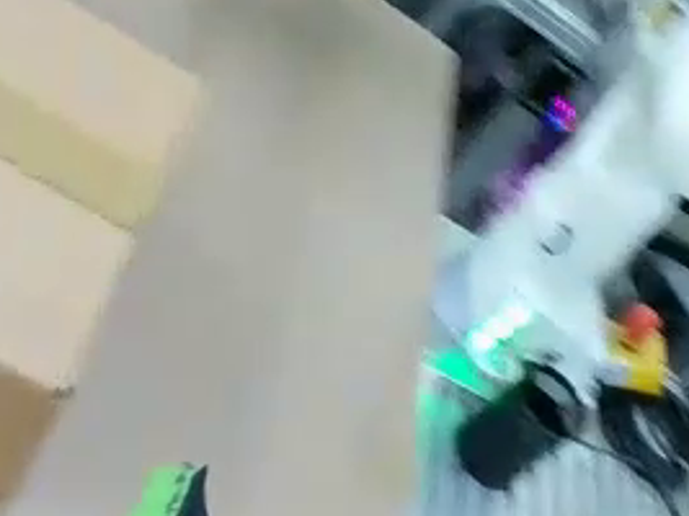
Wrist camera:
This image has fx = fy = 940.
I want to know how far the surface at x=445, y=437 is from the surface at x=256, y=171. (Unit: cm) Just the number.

32.1

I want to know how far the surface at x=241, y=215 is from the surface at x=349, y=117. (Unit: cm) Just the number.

19.9

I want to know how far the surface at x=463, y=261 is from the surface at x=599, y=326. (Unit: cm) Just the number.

15.8

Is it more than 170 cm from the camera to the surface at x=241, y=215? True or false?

false

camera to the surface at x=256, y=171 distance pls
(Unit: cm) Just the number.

70.1

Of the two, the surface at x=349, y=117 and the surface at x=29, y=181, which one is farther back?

surface at x=349, y=117

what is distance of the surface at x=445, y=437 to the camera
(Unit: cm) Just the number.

85.6

